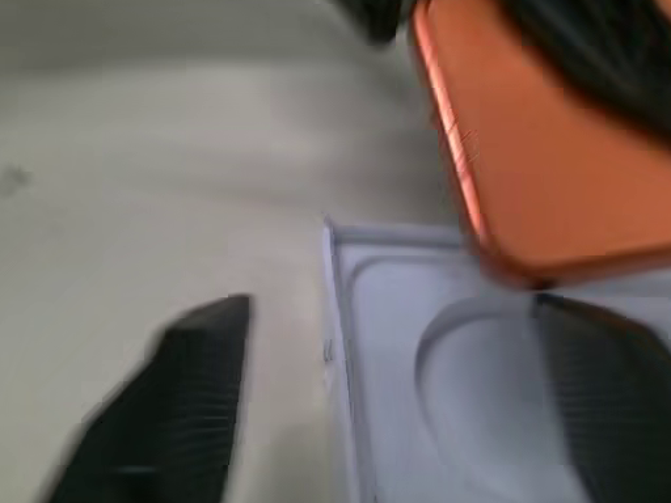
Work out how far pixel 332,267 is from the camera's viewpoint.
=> The z-distance from the camera to pixel 332,267 is 6.2in.
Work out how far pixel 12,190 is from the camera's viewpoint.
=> The z-distance from the camera to pixel 12,190 is 6.4in.
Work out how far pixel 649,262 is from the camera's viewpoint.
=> The z-distance from the camera to pixel 649,262 is 4.0in.
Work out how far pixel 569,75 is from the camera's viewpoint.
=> The z-distance from the camera to pixel 569,75 is 4.2in.
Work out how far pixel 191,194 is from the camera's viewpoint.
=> The z-distance from the camera to pixel 191,194 is 6.6in.
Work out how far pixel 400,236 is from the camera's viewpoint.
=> The z-distance from the camera to pixel 400,236 is 6.7in.
